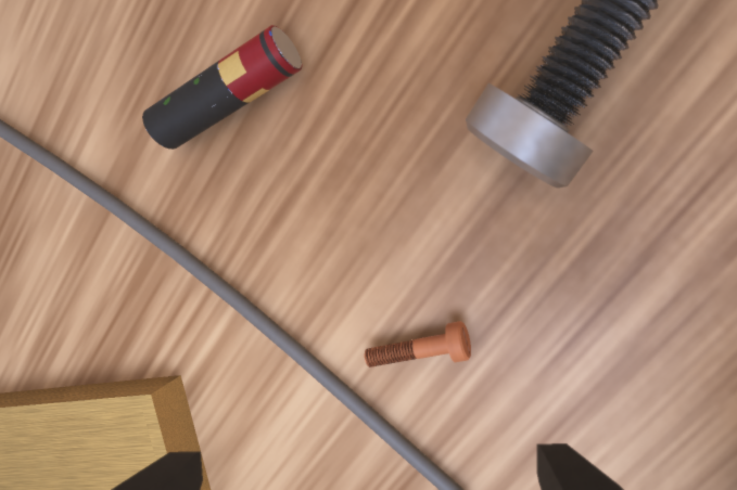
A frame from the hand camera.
### Tell me the distance from the viewpoint to the battery located at (223, 88).
15.3 cm

### Tell me the distance from the viewpoint to the bolt located at (424, 347).
15.6 cm

### Tell me the distance from the viewpoint to the surface at (407, 2).
14.9 cm

### Tell me the distance from the viewpoint to the bolt located at (569, 77).
12.1 cm

### Tell me the distance from the viewpoint to the surface at (241, 196).
17.3 cm

### Tell me the distance from the viewpoint to the surface at (618, 134).
14.1 cm

